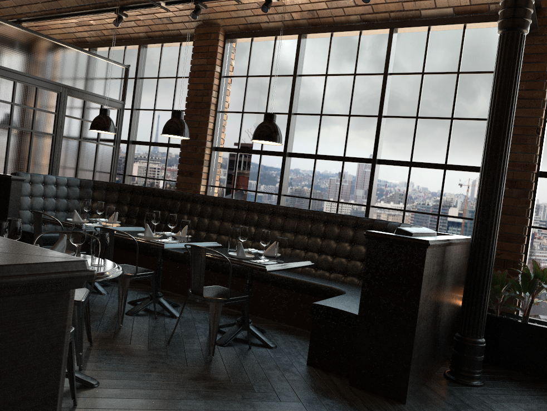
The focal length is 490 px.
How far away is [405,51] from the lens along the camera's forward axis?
577 centimetres

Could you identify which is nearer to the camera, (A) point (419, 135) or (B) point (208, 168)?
(A) point (419, 135)

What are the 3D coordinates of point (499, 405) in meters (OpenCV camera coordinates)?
(1.66, 1.47, 3.62)

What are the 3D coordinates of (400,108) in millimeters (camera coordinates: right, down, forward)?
(1480, -1132, 5768)

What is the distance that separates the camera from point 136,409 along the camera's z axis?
9.34 ft

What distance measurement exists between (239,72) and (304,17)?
125cm

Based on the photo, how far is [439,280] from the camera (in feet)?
12.7

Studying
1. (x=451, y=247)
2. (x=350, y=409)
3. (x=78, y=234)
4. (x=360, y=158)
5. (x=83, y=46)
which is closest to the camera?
(x=78, y=234)

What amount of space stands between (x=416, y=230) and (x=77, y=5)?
5619 mm

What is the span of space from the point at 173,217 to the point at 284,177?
6.46 feet

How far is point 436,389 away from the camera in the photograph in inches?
149

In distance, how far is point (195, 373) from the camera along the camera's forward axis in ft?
11.5

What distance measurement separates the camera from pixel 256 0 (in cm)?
616

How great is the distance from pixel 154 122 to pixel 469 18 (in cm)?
476

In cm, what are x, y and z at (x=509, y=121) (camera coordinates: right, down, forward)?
(191, -67, 398)

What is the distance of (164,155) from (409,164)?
12.6 feet

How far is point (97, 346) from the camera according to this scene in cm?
381

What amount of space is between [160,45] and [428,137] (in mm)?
4529

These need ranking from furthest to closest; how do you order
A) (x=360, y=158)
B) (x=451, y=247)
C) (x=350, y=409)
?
(x=360, y=158) > (x=451, y=247) > (x=350, y=409)

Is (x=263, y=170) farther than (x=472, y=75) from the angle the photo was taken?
Yes

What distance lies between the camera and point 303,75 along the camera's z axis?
644 centimetres

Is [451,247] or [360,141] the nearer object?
[451,247]

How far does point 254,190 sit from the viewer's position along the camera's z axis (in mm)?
6773
